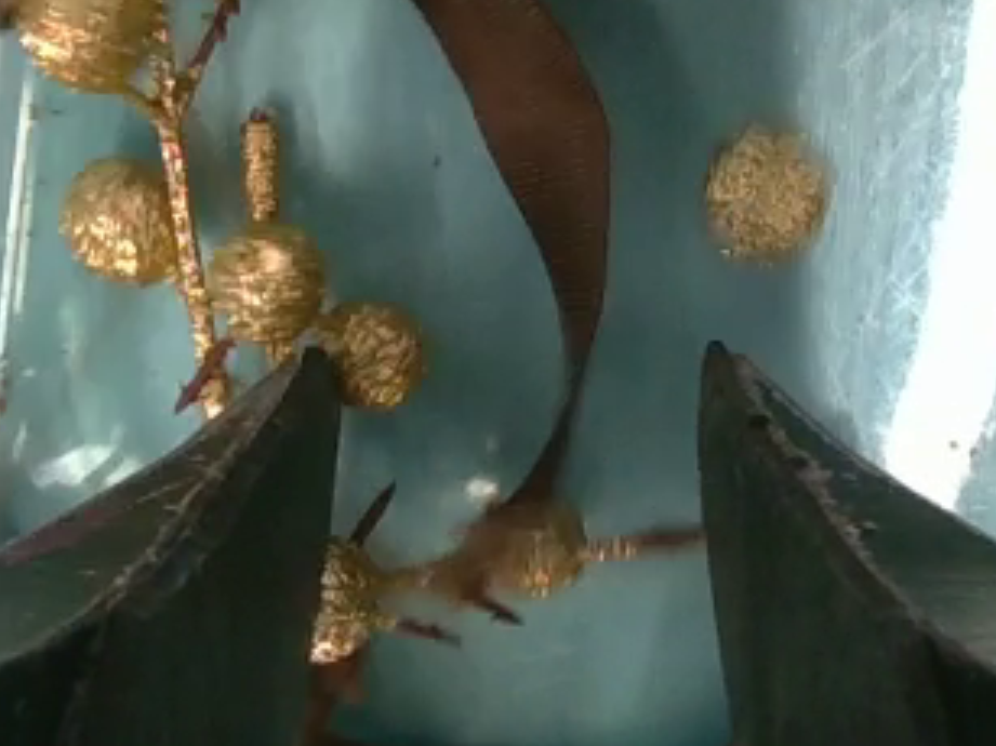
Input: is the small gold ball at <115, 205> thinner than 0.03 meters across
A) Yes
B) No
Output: A) Yes
